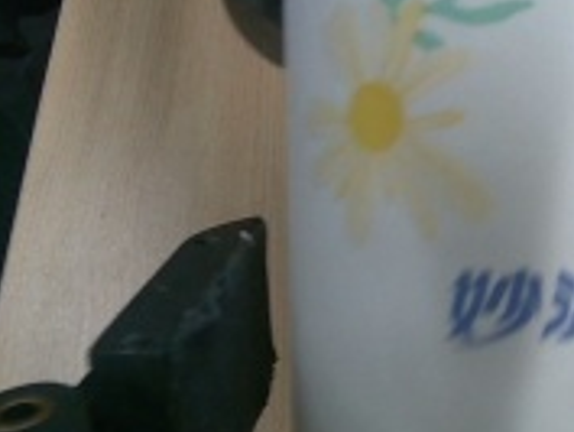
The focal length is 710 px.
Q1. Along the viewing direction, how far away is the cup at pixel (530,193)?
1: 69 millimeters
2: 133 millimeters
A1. 1

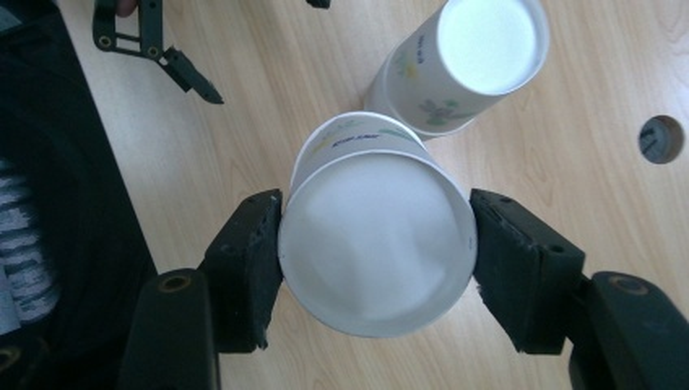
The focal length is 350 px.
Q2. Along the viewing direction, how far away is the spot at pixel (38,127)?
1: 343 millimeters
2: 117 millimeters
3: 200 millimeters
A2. 1

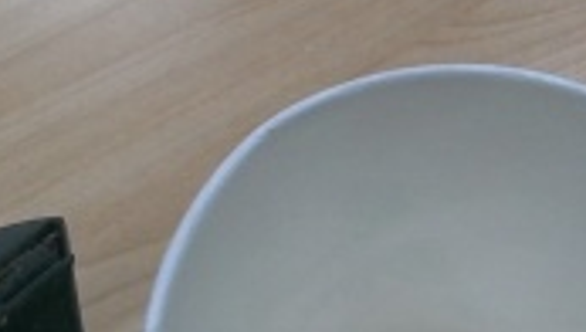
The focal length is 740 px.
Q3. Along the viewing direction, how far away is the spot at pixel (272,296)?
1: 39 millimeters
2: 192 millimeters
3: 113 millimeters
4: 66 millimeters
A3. 3

